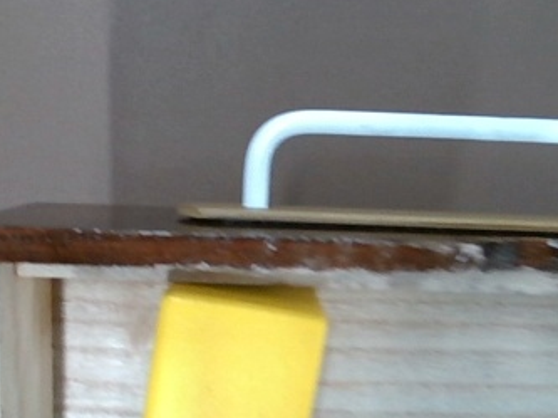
Operator: Compared to the surface at (468, 334), how much farther from the lens is the surface at (491, 182) (cm)? Digits only.
Robot: 10.5
Operator: Compared to the handle at (510, 131), how much farther from the lens is the surface at (490, 356) (cm)? Digits only.
Robot: 4.1
Operator: Compared to the surface at (176, 341), how much farther from the lens is the surface at (54, 324) (cm)? Digits only.
Robot: 4.6
Operator: what is distance of the surface at (354, 69) to the camera
[cm] Digits only.
Robot: 32.3
Operator: Give me the range from the camera to the surface at (217, 88). [cm] Digits only.
Robot: 32.1
Operator: Determine the distance from the handle at (510, 131) to the surface at (468, 334). [cm] Digits only.
Robot: 7.8
Operator: How distant is the surface at (176, 341) from the surface at (490, 356) (cm)? Digits only.
Robot: 12.0
